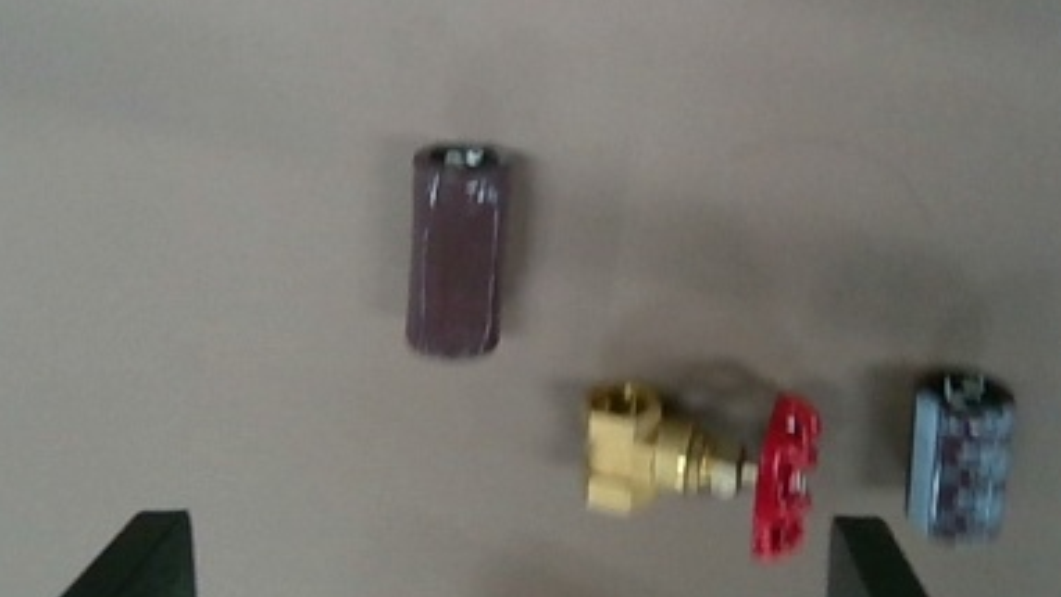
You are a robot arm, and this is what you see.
Question: If this camera image were flipped horizontally once, which side of the dark maroon electrolytic capacitor located at <462, 181> would the small dark striped capacitor located at <962, 448> be on: left or right?
Answer: Left.

Question: Camera's view: is rightward or leftward the way to push the small dark striped capacitor located at <962, 448> so it ends up touching the dark maroon electrolytic capacitor located at <462, 181>?
Answer: Leftward.

